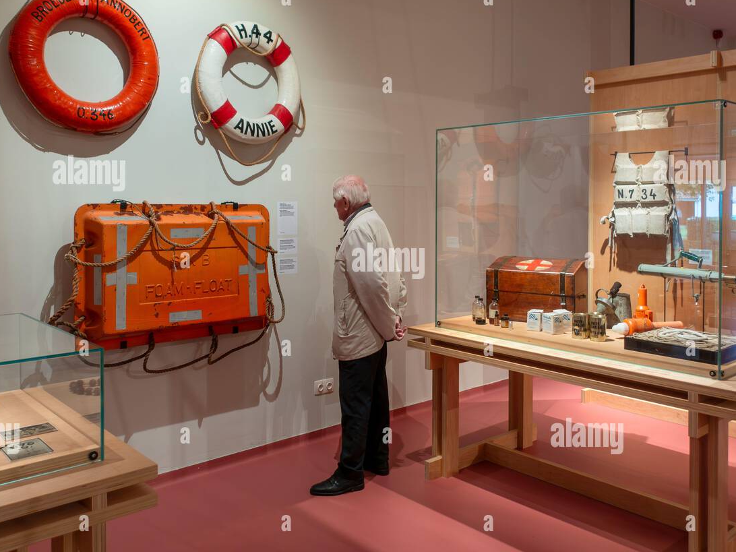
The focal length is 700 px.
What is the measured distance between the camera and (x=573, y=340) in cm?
312

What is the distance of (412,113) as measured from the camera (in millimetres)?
4822

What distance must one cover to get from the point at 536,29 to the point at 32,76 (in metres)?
4.06

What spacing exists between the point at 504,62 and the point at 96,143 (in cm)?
332

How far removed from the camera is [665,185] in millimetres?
3021

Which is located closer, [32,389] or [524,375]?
[32,389]

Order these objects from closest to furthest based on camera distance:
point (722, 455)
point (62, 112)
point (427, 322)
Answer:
1. point (722, 455)
2. point (62, 112)
3. point (427, 322)

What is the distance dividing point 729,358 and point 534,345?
859 millimetres

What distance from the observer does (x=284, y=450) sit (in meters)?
4.13

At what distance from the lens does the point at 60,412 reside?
71.8 inches

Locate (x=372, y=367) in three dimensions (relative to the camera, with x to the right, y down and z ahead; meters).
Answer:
(0.02, 0.47, 3.54)

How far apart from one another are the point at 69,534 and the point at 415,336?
2.25m

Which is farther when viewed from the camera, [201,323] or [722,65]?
[722,65]

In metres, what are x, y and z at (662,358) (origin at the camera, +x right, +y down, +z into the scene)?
(1.18, 0.33, 2.76)

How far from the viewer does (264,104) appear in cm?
401

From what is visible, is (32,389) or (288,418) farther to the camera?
(288,418)

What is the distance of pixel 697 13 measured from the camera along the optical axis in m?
7.39

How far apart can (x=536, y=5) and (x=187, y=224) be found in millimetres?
3734

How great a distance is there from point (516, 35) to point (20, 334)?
15.0 ft

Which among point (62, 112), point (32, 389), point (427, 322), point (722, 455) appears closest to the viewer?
point (32, 389)

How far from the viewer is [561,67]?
19.9ft

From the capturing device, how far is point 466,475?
3723 millimetres

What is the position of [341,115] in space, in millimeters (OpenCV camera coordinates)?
(-165, -1000, 4387)
